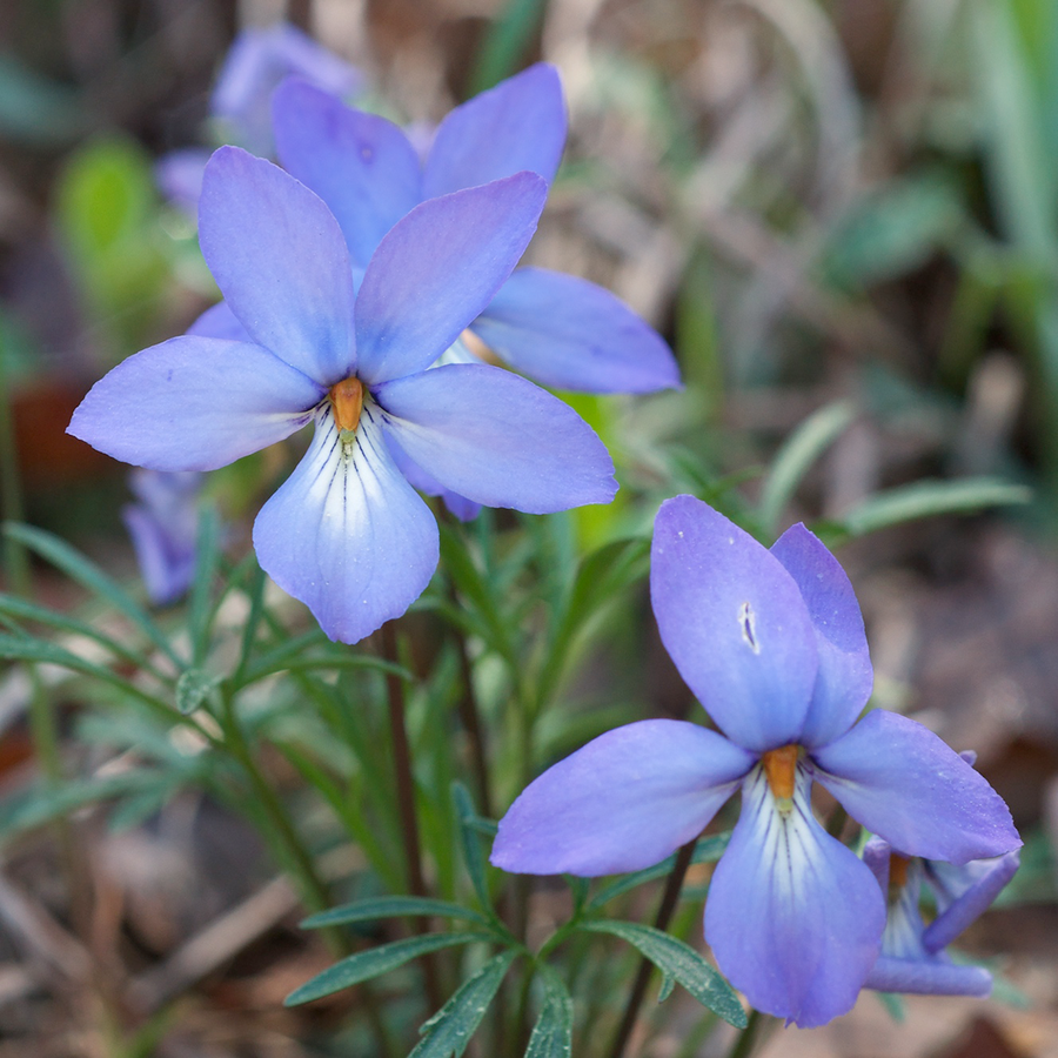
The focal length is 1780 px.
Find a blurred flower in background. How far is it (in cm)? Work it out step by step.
Position in the image: (254, 100)
Edge pixels: (162, 189), (315, 41)
Apparent span = √((315 - 162)² + (189 - 41)²) = 213 px
Actual span ≈ 2.0 cm
Distance from the camera = focal length · actual span / apparent span = 1780 · 2.0 / 213 = 16.7 cm
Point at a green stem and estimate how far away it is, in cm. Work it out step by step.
Position in the image: (407, 801)
Edge pixels: (386, 624), (435, 1009)
Apparent span = √((435 - 386)² + (1009 - 624)²) = 388 px
Actual span ≈ 2.6 cm
Distance from the camera = focal length · actual span / apparent span = 1780 · 2.6 / 388 = 11.9 cm
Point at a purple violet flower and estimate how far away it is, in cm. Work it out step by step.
Position in the image: (350, 387)
Edge pixels: (205, 255), (609, 500)
Apparent span = √((609 - 205)² + (500 - 255)²) = 472 px
Actual span ≈ 2.6 cm
Distance from the camera = focal length · actual span / apparent span = 1780 · 2.6 / 472 = 9.8 cm
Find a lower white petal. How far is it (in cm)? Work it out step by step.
Position in the image: (348, 530)
Edge pixels: (327, 403), (360, 638)
Apparent span = √((360 - 327)² + (638 - 403)²) = 237 px
Actual span ≈ 1.3 cm
Distance from the camera = focal length · actual span / apparent span = 1780 · 1.3 / 237 = 9.8 cm
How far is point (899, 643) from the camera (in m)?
0.212
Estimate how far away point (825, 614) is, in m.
0.101
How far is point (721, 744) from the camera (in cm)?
9.7
